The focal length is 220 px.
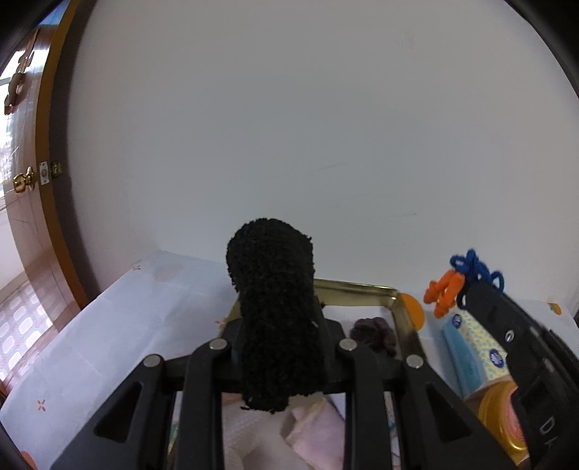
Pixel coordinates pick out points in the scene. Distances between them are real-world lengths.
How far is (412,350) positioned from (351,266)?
0.168 metres

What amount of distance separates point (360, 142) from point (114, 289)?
0.415 meters

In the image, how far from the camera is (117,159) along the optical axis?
319mm

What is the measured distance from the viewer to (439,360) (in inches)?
7.86

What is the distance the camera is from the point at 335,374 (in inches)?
2.70

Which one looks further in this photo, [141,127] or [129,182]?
[129,182]

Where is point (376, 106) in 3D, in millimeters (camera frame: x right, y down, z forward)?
(115, -177, 217)

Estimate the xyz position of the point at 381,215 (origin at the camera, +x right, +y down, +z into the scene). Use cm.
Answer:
(13.4, -4.6, 28.2)

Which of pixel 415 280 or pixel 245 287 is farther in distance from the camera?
pixel 415 280

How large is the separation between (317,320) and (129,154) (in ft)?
1.418

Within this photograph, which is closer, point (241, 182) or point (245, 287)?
point (245, 287)

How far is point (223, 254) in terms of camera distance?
36.4cm

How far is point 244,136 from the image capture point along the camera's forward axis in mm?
270

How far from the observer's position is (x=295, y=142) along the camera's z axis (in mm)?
263

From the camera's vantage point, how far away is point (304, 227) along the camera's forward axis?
31.5cm

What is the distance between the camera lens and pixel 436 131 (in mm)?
209

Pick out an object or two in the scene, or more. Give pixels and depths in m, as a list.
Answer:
- fuzzy black knitted sock [275, 311]: 0.075 m

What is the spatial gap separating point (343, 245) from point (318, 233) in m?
0.040
